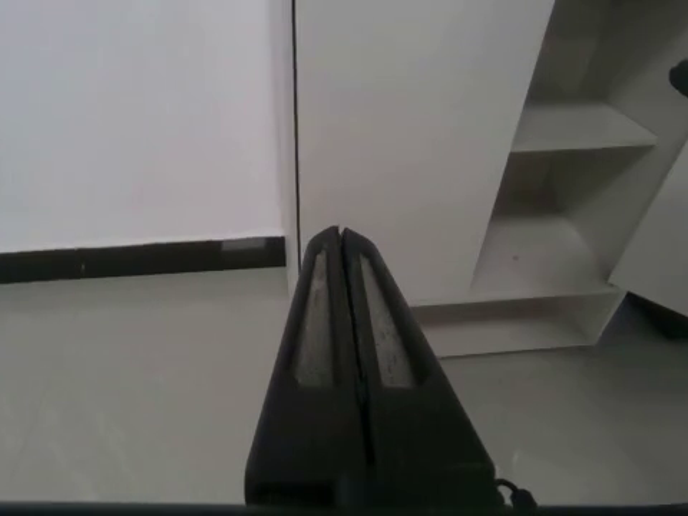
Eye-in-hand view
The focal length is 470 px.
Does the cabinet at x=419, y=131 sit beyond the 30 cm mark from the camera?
yes
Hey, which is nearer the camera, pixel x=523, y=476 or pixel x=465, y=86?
pixel x=465, y=86
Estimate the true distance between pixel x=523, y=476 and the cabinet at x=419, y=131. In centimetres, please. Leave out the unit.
46.5
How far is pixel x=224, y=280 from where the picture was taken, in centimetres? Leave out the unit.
82.0
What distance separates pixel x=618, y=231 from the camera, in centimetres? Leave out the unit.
66.8
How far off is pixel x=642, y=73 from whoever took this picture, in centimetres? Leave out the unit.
61.7
